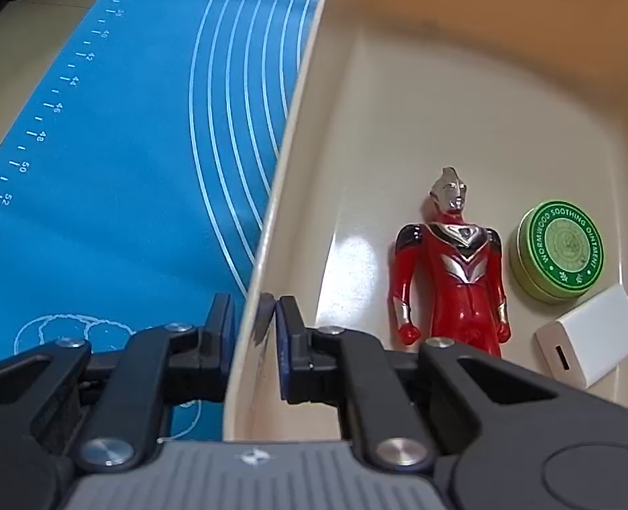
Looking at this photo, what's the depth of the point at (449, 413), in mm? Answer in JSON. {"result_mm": 81}
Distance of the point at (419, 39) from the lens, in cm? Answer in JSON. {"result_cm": 27.6}
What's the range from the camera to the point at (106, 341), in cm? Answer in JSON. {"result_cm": 19.4}
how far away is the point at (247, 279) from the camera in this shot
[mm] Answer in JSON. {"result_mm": 213}
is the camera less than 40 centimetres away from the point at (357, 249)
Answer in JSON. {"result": true}
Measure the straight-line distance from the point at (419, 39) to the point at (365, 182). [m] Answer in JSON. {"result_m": 0.108}
